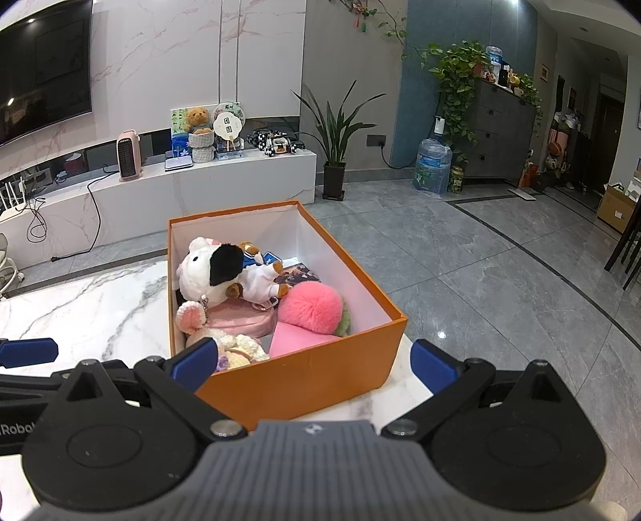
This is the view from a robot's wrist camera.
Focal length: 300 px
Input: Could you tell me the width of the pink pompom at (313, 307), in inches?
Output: ~3.0 inches
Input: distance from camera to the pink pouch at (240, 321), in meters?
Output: ~0.364 meters
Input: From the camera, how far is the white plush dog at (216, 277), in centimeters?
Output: ~32.6 centimeters
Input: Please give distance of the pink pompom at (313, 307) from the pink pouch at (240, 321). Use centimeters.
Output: ~9.2 centimeters
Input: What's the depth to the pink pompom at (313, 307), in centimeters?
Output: ~36.4 centimeters
